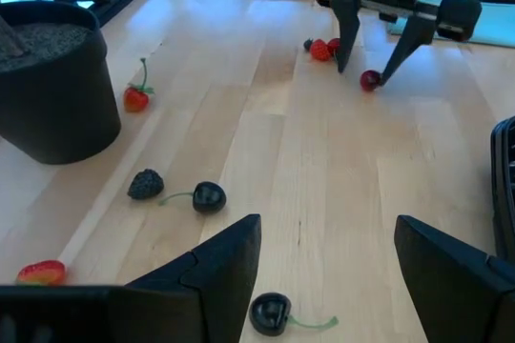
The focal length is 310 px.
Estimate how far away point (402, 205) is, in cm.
25.8
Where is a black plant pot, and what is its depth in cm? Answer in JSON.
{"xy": [56, 115], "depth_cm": 23.1}
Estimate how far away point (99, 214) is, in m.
0.237
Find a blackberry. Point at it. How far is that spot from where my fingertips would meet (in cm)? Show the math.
Where the fingertips would meet: at (330, 228), depth ≈ 11.0 cm
Blackberry: at (145, 189), depth ≈ 24.1 cm
Ahead = object depth - fingertip depth = 24.1 - 11.0 = 13.1 cm
Right of the fingertips ≈ -13.3 cm
Down from the fingertips ≈ -0.8 cm
Total distance = √(ahead² + right² + down²) = √(13.1² + (-13.3)² + (-0.8)²) = 18.7 cm
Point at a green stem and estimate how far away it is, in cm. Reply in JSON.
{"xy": [164, 200], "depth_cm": 24.9}
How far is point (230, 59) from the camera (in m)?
0.396
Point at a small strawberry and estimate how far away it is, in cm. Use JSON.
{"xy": [44, 272], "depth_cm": 19.1}
